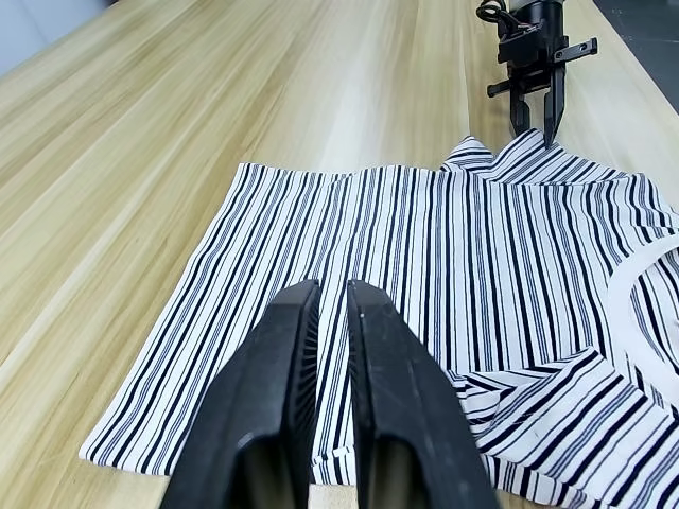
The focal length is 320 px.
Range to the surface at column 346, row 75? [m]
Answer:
roughly 0.492 m
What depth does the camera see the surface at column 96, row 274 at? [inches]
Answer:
roughly 11.7 in
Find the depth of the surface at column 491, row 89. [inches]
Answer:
roughly 15.0 in
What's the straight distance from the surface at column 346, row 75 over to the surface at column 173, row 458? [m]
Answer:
roughly 0.520 m
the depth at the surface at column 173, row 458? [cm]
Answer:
roughly 20.1 cm
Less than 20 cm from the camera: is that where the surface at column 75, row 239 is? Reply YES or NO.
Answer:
NO
